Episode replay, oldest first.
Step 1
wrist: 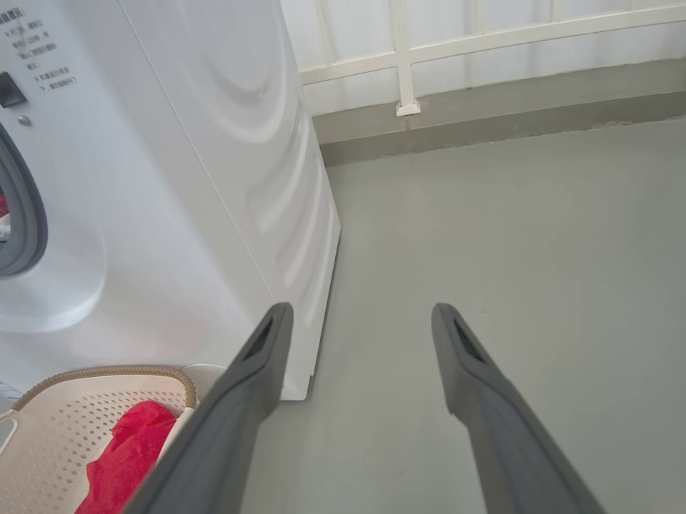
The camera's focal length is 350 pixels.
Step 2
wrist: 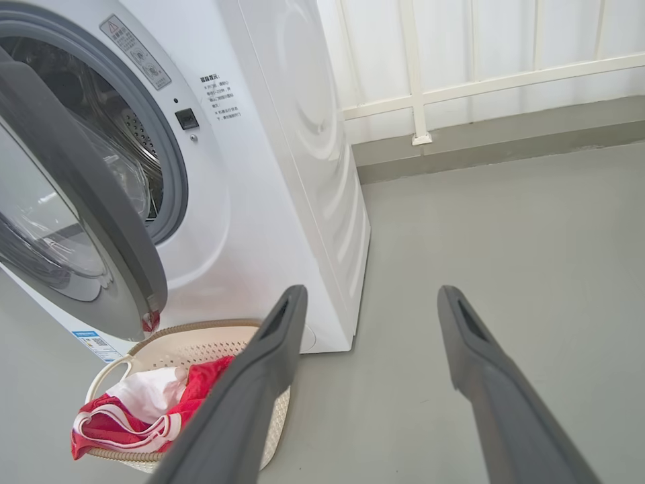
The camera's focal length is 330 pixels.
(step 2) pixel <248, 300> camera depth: 59.9 centimeters
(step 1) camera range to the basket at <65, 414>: 52.8 centimeters
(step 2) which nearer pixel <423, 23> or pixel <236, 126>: Pixel <236, 126>
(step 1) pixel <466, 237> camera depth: 72.8 centimeters
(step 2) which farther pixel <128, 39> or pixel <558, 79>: Pixel <558, 79>
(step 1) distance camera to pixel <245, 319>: 39.0 centimeters
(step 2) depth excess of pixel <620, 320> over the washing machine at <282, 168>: 6.7 centimeters
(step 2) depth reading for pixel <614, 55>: 98.9 centimeters
